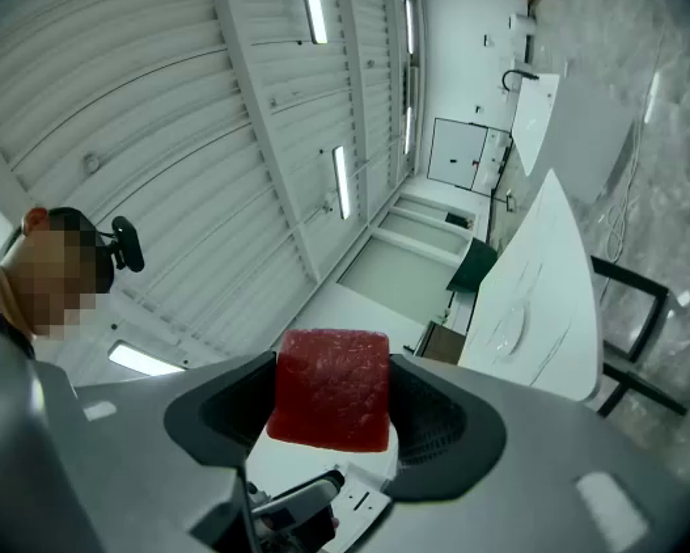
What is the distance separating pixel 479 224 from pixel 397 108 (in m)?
3.413

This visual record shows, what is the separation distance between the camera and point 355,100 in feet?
8.061

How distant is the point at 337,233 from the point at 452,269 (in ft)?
8.293

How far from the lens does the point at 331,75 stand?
191.3 cm

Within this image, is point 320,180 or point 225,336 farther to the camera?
point 320,180

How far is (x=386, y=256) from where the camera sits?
4.269m

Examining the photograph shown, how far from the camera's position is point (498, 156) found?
363.1 cm

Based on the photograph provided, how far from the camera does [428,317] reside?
341.4 centimetres

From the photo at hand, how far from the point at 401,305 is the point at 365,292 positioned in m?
0.719

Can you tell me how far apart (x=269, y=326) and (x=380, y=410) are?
137.86 inches

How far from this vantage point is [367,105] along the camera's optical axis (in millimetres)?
2848

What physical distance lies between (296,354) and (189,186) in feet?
6.485

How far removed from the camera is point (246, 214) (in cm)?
198.5

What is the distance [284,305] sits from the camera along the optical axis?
3379 millimetres

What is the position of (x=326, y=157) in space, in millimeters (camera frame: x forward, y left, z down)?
(2663, 267, -1790)

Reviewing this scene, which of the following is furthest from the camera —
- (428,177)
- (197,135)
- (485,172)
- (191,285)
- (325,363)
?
(485,172)

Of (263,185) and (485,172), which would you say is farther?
(485,172)

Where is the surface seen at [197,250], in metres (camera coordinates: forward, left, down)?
(1.651, 1.463, -0.231)

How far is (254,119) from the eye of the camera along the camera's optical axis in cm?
144.6

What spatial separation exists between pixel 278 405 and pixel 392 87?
5.216 m

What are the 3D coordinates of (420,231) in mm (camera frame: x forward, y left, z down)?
(4634, -1885, -1097)

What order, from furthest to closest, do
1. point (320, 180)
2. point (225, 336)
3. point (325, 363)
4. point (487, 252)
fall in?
point (487, 252) > point (320, 180) > point (225, 336) > point (325, 363)

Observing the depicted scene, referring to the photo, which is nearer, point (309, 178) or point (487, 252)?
point (309, 178)
